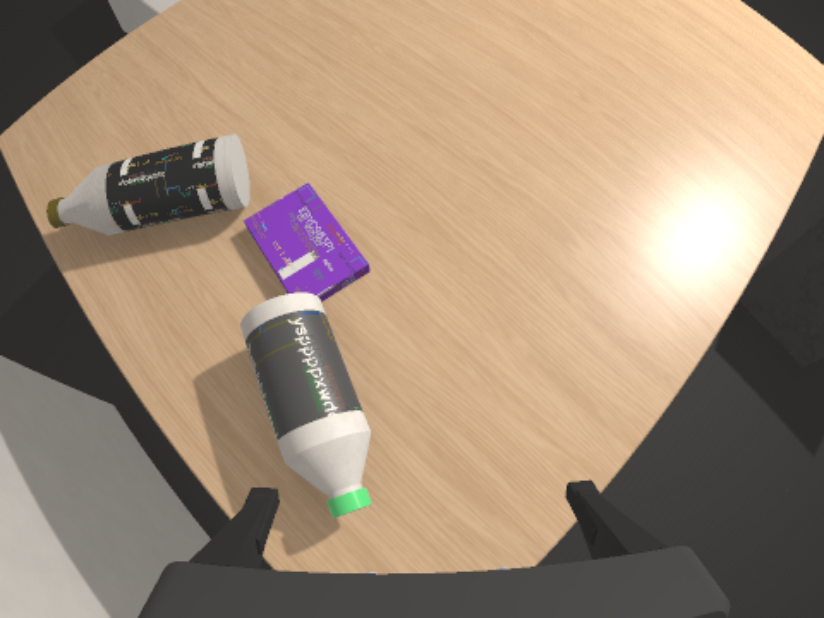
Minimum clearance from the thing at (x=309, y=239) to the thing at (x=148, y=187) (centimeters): 1.1 centimeters
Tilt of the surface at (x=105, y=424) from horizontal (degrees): 90°
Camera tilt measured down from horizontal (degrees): 69°
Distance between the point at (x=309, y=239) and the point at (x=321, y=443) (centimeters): 18.9 centimeters
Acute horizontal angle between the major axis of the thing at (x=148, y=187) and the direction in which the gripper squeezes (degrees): 8°
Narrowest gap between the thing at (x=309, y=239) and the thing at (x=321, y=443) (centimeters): 0.8 centimeters
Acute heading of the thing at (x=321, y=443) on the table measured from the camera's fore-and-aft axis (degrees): 24°
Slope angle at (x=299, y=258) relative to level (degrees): 0°
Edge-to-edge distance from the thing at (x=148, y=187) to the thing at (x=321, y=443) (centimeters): 11.8 centimeters
